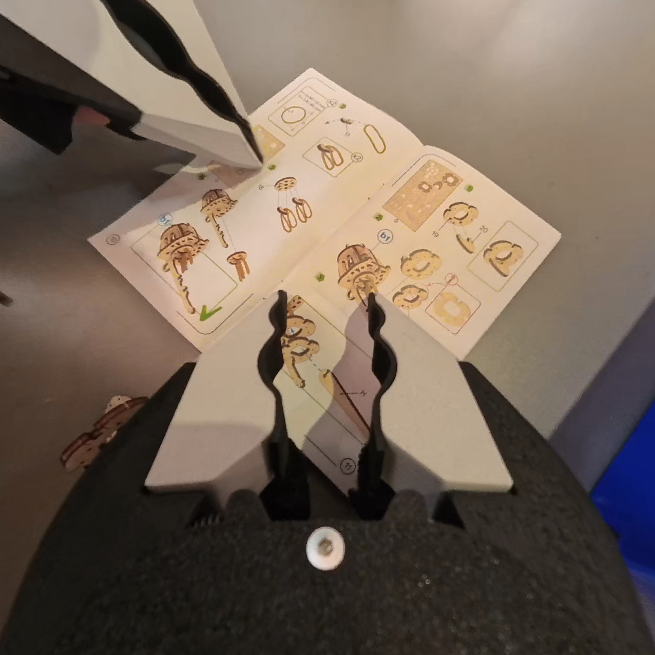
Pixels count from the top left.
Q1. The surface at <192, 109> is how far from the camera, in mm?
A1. 133 mm

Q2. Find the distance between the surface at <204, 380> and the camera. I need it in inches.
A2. 3.4 in

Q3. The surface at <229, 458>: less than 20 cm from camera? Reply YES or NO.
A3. YES

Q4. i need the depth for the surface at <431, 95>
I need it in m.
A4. 0.191 m

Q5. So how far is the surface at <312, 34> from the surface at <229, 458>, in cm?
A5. 25.6 cm

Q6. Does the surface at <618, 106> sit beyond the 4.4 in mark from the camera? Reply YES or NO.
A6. YES

